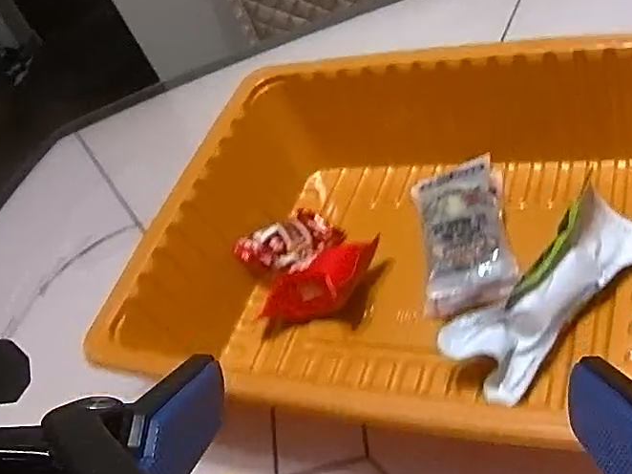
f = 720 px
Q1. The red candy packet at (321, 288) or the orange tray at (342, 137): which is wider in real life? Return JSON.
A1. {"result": "orange tray"}

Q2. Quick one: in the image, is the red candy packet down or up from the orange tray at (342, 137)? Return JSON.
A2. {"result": "down"}

